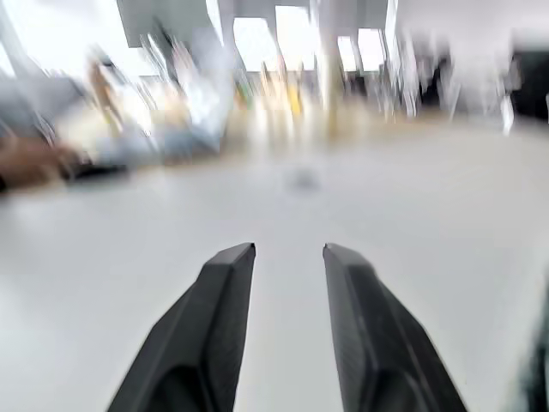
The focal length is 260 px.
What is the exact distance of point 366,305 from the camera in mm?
63

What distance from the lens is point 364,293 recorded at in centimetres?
6.6

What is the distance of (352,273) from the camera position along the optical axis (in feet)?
0.234

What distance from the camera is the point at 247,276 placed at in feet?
0.286

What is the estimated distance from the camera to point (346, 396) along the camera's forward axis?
64 millimetres
